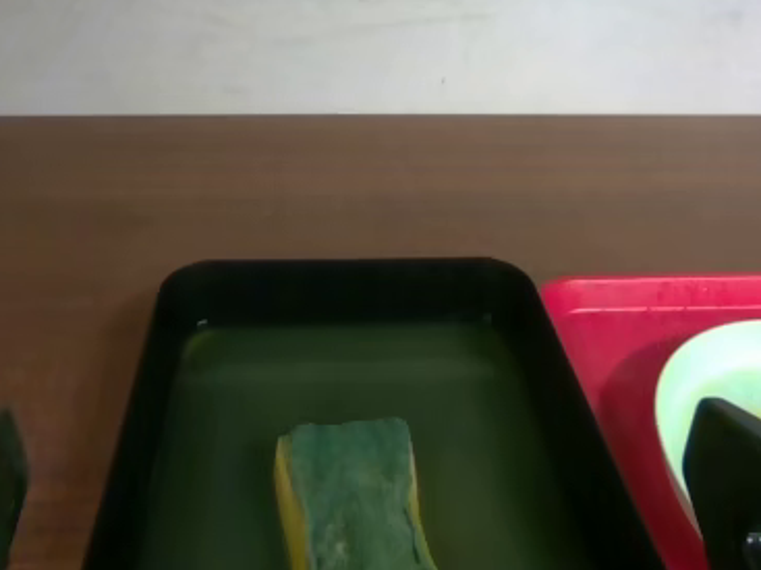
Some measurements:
From the camera, how far is the sponge at pixel (347, 488) (centimetres)? Just the number.
Answer: 25.0
What left-right shift would put the TCP in line with the red tray at pixel (623, 318) (centimetres)? Just the number. Positive means right.
Answer: 15.0
After going 57 cm forward, am I still short of the red tray at pixel (623, 318)? Reply YES or NO.
Answer: NO
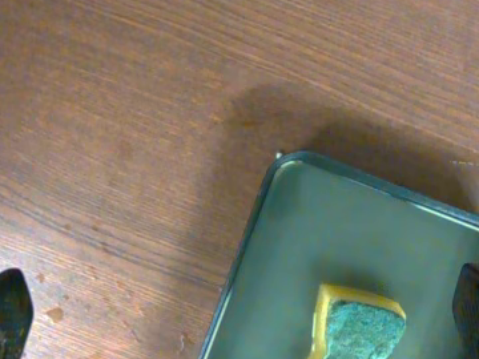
From the camera, how far is the sponge at pixel (358, 318) (centimetres)? Just the number.
Answer: 28.1
What left-right shift would put the TCP in line with the sponge at pixel (358, 318) (centimetres)? Just the number. Count right as positive.
Answer: 7.4
